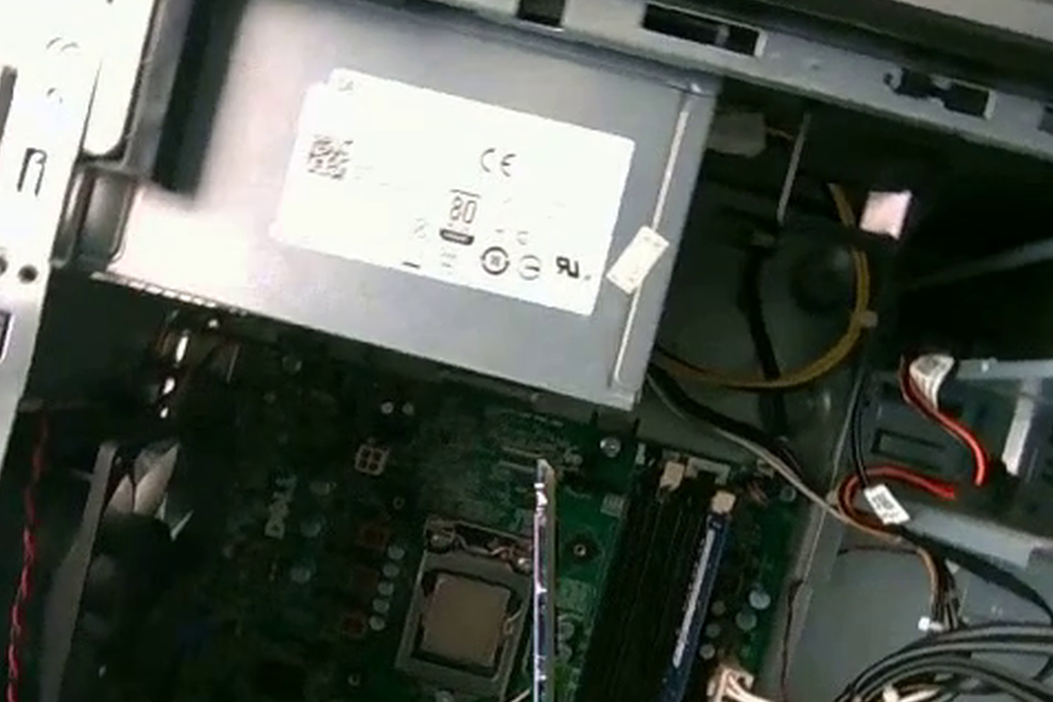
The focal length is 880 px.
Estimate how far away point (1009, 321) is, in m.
0.263
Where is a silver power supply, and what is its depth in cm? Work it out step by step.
Location: (451, 215)
Opposite edges: (186, 119), (674, 246)
Apparent size = sqrt((674 - 186)^2 + (246 - 119)^2) = 504 px
True size ≈ 11.9 cm
Depth = focal length * true size / apparent size = 880 * 11.9 / 504 = 20.8 cm
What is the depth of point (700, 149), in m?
0.204
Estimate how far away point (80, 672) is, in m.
0.243
